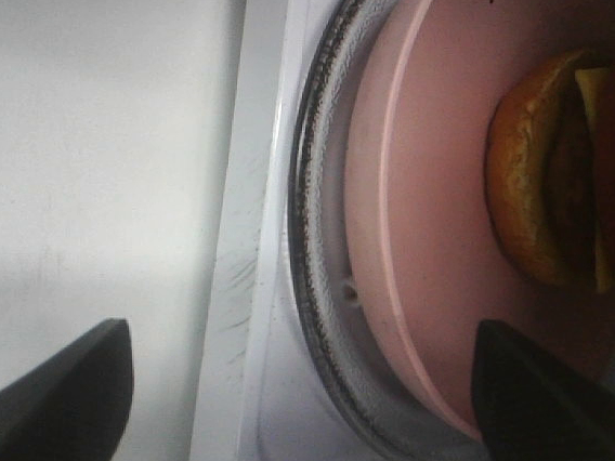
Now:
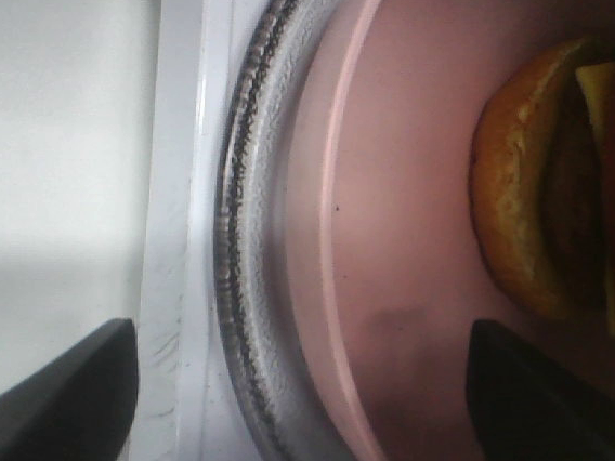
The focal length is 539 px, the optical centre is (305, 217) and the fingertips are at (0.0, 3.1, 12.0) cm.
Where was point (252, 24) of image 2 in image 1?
[323, 21]
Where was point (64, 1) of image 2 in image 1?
out of view
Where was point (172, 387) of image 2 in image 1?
[248, 302]
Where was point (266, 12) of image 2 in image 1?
[336, 13]
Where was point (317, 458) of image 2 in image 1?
[355, 367]
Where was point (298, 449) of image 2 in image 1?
[341, 360]
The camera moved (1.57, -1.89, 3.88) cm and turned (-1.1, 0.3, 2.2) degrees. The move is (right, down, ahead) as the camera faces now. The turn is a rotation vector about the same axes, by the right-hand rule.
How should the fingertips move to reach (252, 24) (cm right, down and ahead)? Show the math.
Match in image 1: (323, 21)
Lens distortion: small
Without the rotation = (323, 21) rotated by (1.1, -0.3, -2.2) degrees = (313, 9)
Disparity in x = 313 - 252 = 61 px
Pixels from centre = 313 - 305 = 8 px
Depth = (focal length × move right - pixels from centre × move ahead) / disparity = (539 × 1.57 - 8 × 3.88) / 61 = (846.23 - 31.04) / 61 = 815.19 / 61 = 13.4 cm
Right of the camera = (x - centre x) × depth / focal length = (252 - 305) × 13.4 / 539 = -1.3 cm
Down from the camera = (y - centre y) × depth / focal length = (24 - 217) × 13.4 / 539 = -4.8 cm
Offset = (right, down, depth) - fingertips = (-1.3, -4.8, 13.4) - (0.0, 3.1, 12.0) = (-1.3, -7.9, 1.4) cm
Is that point where the fingertips would close? no
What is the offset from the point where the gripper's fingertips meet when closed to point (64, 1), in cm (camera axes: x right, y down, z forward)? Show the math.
Match in image 1: out of view, so can't triangulate
Depth ≈ 16.0 cm
Right of the camera = (x - centre x) × depth / focal length = (64 - 305) × 16.0 / 539 = -7.2 cm
Down from the camera = (y - centre y) × depth / focal length = (1 - 217) × 16.0 / 539 = -6.4 cm
Offset = (right, down, depth) - fingertips = (-7.2, -6.4, 16.0) - (0.0, 3.1, 12.0) = (-7.2, -9.5, 4.0) cm
Is that point where the fingertips would close? no
